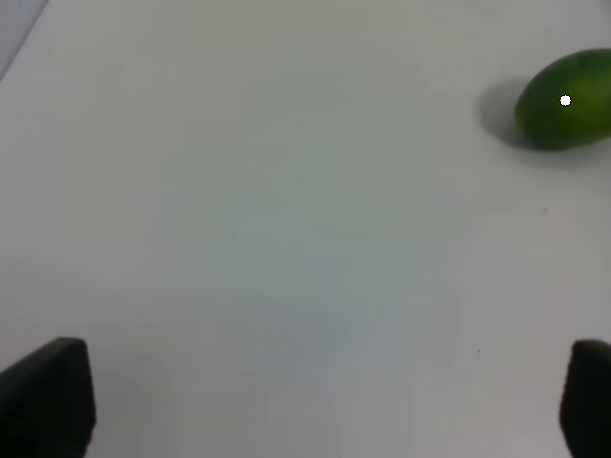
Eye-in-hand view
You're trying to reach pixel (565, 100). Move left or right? right
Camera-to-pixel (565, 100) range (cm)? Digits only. 30.3
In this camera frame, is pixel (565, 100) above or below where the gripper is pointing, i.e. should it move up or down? up
